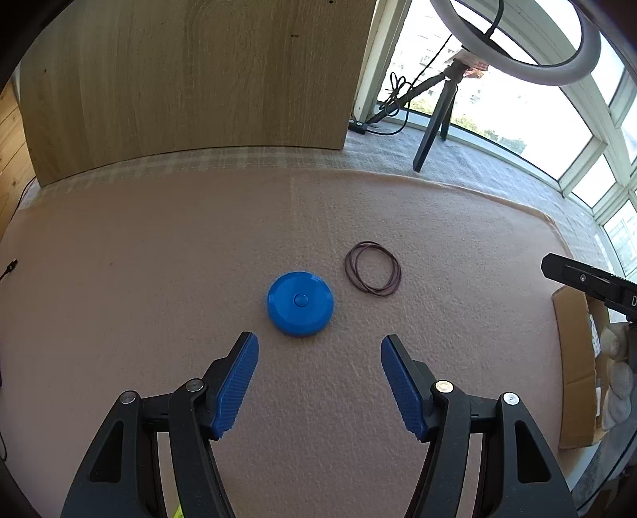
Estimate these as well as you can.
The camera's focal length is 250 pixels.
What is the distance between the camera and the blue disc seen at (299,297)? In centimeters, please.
18.0 cm.
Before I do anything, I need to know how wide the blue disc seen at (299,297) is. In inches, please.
1.9 in.
